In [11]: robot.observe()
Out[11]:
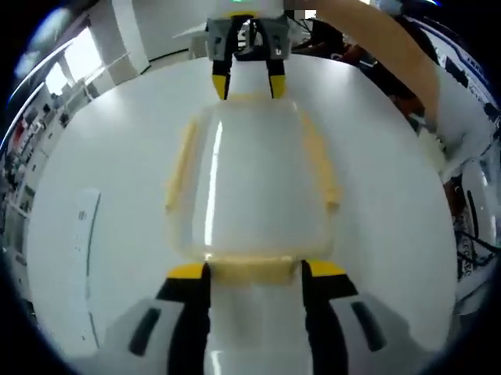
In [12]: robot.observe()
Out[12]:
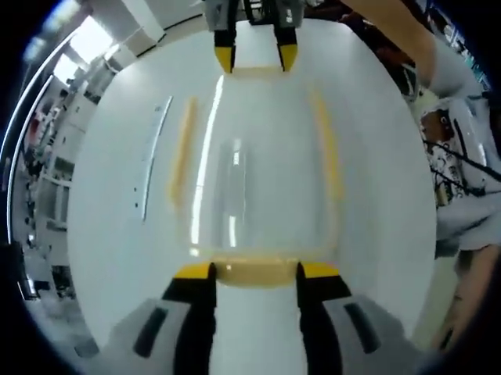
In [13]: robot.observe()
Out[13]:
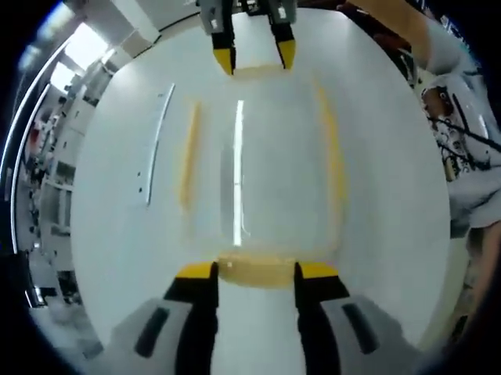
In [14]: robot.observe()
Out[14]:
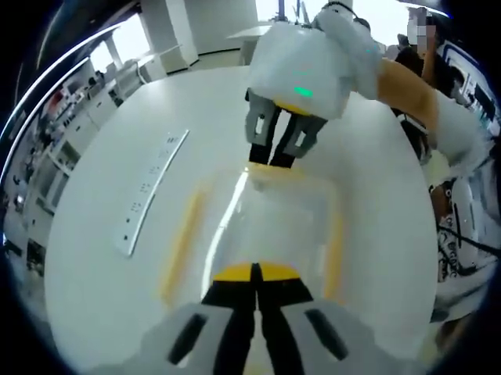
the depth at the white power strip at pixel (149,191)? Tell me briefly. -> Looks like 27.0 cm.
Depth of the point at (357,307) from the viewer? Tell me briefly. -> The camera is 14.4 cm from the point at (357,307).
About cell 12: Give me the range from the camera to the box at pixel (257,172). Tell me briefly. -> 23.9 cm from the camera.
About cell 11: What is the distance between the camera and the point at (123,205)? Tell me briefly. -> The camera is 14.8 cm from the point at (123,205).
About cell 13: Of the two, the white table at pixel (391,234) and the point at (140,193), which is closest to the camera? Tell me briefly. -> The white table at pixel (391,234) is nearer the lens.
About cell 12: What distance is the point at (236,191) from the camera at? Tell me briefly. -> About 23.7 cm from the camera.
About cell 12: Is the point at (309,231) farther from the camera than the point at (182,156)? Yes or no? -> No
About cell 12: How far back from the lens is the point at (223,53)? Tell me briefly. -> It's 14.0 cm away.
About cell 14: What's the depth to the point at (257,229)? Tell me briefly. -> Estimated at 21.9 cm.
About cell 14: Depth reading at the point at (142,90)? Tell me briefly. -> The point at (142,90) sits about 61.9 cm away.
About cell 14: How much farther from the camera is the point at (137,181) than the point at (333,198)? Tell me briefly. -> Roughly 5.7 cm.
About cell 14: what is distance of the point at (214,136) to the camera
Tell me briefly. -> Roughly 32.2 cm from the viewpoint.
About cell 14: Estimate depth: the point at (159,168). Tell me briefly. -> I'd say 29.6 cm.
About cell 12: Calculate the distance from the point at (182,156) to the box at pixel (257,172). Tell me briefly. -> ~13.9 cm
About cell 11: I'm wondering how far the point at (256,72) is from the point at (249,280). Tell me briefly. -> roughly 34.7 cm
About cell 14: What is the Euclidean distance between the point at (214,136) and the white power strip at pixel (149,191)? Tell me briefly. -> My estimate is 17.1 cm.
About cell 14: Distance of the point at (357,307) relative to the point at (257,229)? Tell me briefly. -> It comes to 18.5 cm.
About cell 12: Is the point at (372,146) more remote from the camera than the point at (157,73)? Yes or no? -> No
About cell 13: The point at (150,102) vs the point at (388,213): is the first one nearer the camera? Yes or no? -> No
